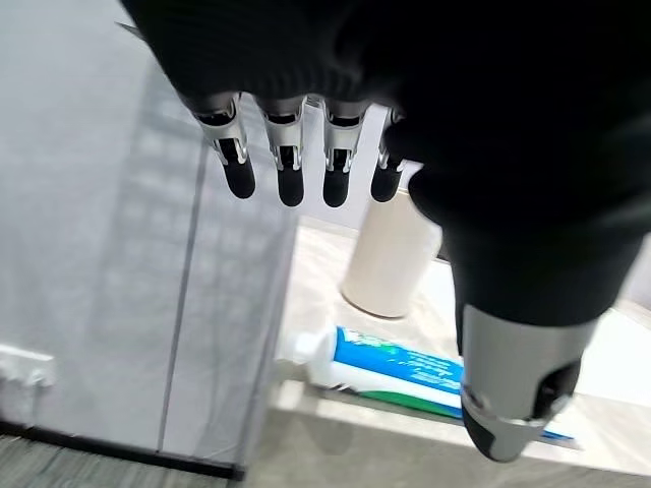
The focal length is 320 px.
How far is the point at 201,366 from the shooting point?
0.735 metres

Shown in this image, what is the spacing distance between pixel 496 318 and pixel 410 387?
175 millimetres

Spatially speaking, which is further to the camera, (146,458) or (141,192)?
(146,458)

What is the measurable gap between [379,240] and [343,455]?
0.188 m

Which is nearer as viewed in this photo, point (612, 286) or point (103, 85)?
point (612, 286)

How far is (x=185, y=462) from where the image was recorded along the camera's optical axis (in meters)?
0.834

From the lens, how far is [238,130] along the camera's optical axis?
120 mm

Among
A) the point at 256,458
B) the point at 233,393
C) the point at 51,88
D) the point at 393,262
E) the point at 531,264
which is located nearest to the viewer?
the point at 531,264

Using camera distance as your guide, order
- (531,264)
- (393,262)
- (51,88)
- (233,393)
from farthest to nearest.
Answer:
(233,393)
(51,88)
(393,262)
(531,264)

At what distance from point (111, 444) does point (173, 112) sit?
80.8cm

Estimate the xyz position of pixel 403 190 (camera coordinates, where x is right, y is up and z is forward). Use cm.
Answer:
(7.0, 6.9, 29.9)

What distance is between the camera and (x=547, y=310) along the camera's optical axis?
80 millimetres

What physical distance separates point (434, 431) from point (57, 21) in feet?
2.520

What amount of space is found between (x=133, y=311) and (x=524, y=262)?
76.5 cm

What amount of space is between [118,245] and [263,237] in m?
0.283

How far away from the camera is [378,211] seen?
318 mm

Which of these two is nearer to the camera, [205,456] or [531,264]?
[531,264]

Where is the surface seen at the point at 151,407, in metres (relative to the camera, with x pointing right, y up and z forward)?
(-0.427, -0.344, 0.763)

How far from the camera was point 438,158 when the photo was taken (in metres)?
0.065

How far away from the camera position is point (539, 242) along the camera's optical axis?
6.7 cm

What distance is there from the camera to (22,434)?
2.514ft

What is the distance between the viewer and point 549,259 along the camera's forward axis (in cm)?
6.9

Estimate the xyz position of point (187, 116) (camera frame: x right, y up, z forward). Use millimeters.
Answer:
(-247, 258, 555)
